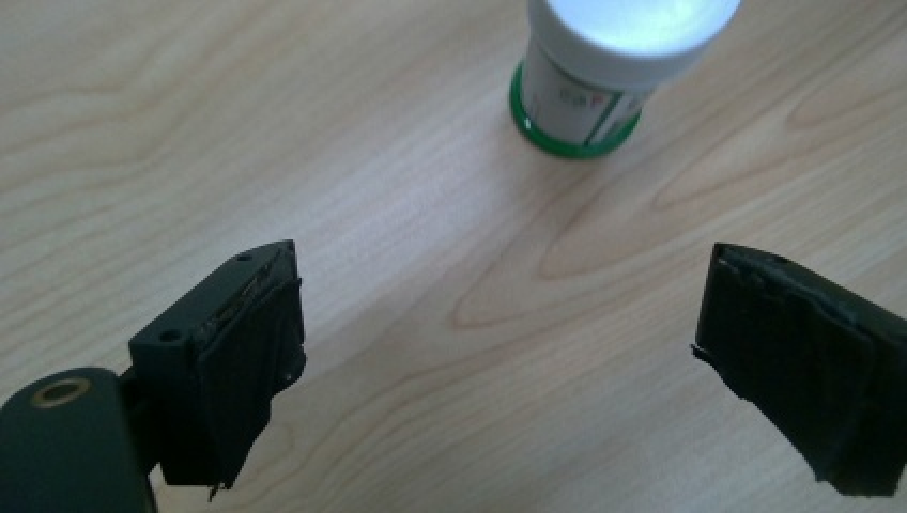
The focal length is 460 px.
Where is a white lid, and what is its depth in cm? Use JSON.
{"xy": [625, 43], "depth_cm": 8.4}
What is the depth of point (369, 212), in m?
0.134
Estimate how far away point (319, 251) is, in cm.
13.3
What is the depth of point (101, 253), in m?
0.134
